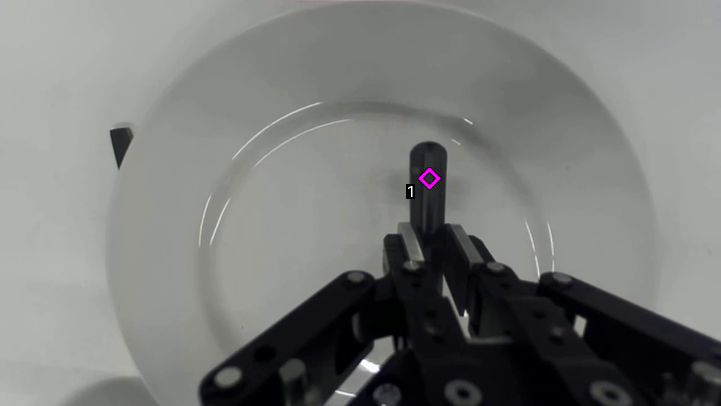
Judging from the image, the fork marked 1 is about 3.9 centimetres long.
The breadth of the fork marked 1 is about 1.5 centimetres.
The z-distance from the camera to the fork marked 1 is 16.4 centimetres.
